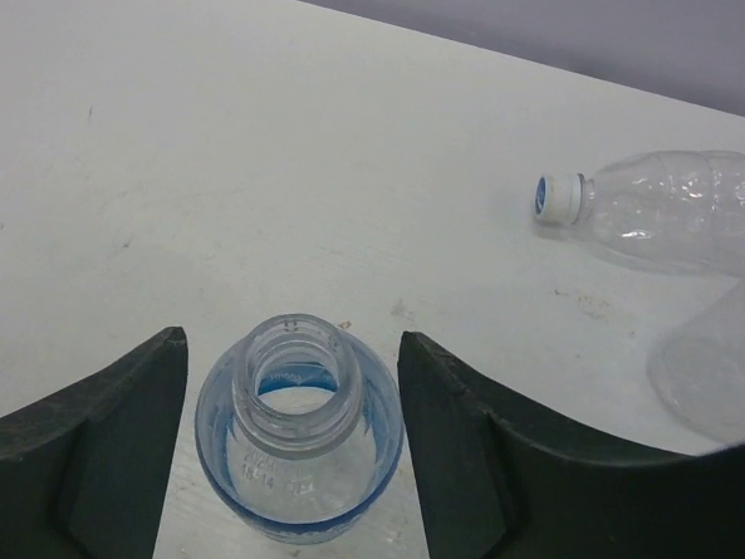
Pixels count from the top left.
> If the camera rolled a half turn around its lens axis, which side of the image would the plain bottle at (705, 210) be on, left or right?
left
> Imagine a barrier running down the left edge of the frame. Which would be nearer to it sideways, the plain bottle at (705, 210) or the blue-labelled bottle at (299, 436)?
the blue-labelled bottle
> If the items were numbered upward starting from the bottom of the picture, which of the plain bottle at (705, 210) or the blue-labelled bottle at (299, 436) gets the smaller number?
the blue-labelled bottle
